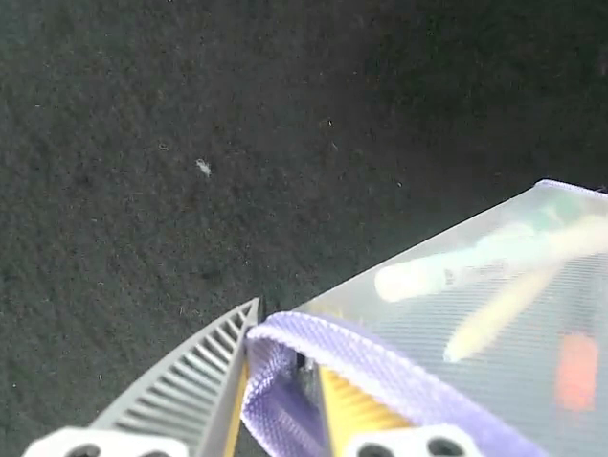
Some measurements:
Measured in 3D, the distance from the spot at pixel (598, 102) to the spot at pixel (347, 353) is 0.208 m.
Comparing the spot at pixel (347, 353) and the spot at pixel (465, 148), the more distant object is the spot at pixel (465, 148).
The distance between the lens and the spot at pixel (556, 172) is 0.236 m.
In this image, the depth of the spot at pixel (36, 32) is roughly 0.239 m.
The distance of the spot at pixel (465, 148) from the spot at pixel (36, 32) is about 0.246 m.
The estimated depth of the spot at pixel (598, 102) from the camera is 0.226 m.
